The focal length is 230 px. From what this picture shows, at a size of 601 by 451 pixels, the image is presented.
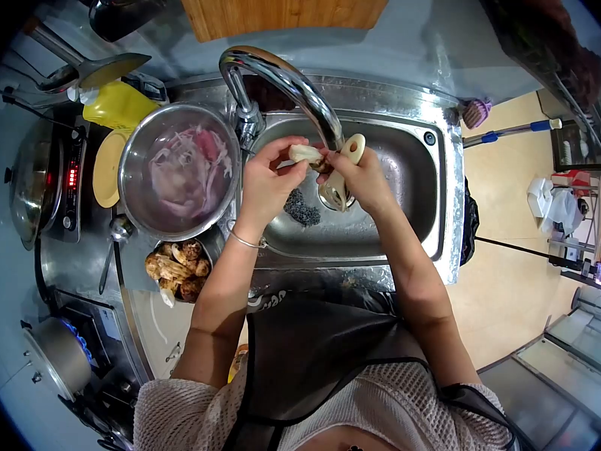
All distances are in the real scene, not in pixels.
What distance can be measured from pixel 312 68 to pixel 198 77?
259 mm

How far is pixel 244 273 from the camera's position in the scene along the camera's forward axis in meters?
0.300

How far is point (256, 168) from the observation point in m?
0.272

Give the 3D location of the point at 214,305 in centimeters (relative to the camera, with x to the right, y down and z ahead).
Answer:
(-11.9, 10.9, 28.9)

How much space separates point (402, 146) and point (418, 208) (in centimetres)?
19.2

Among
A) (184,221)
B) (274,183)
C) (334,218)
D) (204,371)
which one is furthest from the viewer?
(334,218)

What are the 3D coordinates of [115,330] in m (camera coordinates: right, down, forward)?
(-0.551, 0.301, 0.464)

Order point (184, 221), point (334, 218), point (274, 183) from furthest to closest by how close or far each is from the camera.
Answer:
1. point (334, 218)
2. point (184, 221)
3. point (274, 183)

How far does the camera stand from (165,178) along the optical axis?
42.2cm

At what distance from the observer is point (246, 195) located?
0.920ft

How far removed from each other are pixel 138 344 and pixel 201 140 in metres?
0.610

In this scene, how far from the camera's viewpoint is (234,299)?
0.980 feet

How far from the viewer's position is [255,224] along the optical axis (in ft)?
0.928

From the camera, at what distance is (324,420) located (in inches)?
6.01

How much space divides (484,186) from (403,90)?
1.379 meters

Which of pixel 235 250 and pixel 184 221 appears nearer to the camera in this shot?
pixel 235 250

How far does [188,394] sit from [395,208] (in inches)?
13.08

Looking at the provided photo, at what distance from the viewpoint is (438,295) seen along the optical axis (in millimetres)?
274

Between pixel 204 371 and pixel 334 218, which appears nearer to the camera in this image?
pixel 204 371

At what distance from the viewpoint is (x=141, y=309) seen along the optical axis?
1.878 ft

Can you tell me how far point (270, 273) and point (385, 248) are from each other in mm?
270

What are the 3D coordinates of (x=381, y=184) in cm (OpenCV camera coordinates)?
(10.7, -5.5, 28.9)

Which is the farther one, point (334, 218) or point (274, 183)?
point (334, 218)
